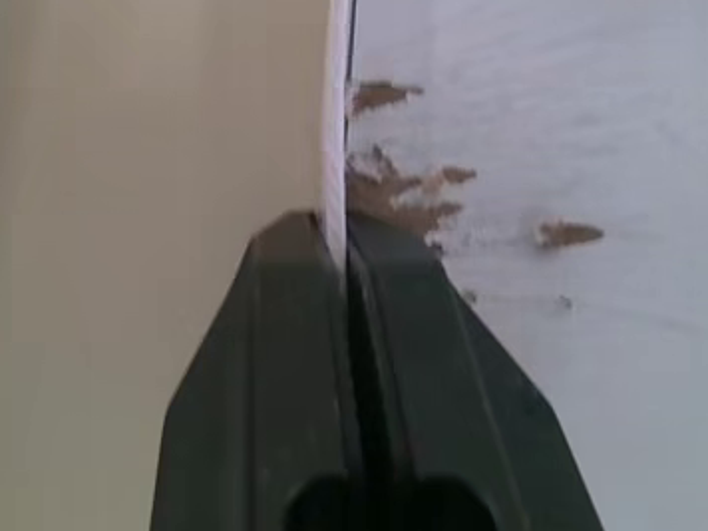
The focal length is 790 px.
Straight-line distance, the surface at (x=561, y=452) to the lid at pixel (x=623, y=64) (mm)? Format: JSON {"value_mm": 64}
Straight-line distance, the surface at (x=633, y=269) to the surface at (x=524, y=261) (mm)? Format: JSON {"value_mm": 15}
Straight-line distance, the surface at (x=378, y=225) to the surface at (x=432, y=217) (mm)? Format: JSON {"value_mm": 25}
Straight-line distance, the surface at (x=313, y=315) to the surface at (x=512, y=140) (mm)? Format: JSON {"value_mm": 50}
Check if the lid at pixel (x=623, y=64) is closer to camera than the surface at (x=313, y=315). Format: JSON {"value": false}
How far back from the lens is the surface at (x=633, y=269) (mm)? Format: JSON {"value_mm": 111}
